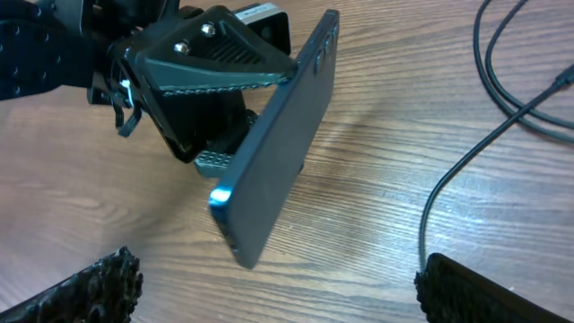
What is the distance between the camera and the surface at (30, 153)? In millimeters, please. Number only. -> 598
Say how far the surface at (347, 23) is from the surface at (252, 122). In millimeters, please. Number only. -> 224
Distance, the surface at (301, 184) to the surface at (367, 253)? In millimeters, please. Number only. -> 99
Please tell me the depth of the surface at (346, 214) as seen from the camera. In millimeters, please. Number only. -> 297
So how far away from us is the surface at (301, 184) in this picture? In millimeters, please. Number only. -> 327
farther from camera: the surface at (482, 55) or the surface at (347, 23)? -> surface at (347, 23)
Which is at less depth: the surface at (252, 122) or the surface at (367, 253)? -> surface at (252, 122)
